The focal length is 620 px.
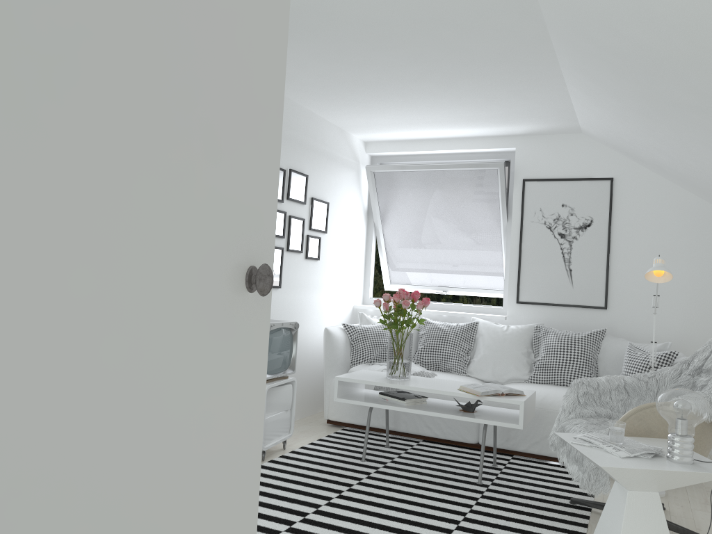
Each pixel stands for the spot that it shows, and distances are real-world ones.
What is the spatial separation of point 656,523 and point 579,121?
3232 mm

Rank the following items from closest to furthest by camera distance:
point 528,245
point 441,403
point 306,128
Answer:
point 441,403, point 306,128, point 528,245

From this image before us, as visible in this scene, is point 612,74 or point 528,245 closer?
point 612,74

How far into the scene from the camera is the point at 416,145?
5.75 metres

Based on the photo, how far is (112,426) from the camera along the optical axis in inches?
23.5

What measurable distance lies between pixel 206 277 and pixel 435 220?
521cm

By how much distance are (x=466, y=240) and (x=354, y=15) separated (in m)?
3.02

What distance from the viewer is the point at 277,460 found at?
12.5ft

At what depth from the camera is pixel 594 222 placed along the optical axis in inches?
199

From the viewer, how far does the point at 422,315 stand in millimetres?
5641

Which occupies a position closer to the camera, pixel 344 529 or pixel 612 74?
pixel 344 529

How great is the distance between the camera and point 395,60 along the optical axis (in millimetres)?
3725

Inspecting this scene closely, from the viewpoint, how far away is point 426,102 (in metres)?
4.54

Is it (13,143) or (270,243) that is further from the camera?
(270,243)

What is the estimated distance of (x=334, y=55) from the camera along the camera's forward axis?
12.2 feet

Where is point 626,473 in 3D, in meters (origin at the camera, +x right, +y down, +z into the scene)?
(1.00, 0.77, 2.28)

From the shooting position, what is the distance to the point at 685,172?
14.0 feet

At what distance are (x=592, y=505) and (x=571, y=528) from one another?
34 centimetres

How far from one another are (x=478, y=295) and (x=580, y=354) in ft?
5.06

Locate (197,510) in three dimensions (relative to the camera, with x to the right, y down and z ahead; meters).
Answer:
(-0.18, 0.28, 0.70)

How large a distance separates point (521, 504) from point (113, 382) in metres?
3.14

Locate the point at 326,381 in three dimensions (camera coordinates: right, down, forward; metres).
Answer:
(-0.23, 0.90, 4.84)

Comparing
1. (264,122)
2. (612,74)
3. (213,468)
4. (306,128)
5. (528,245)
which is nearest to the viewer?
(213,468)
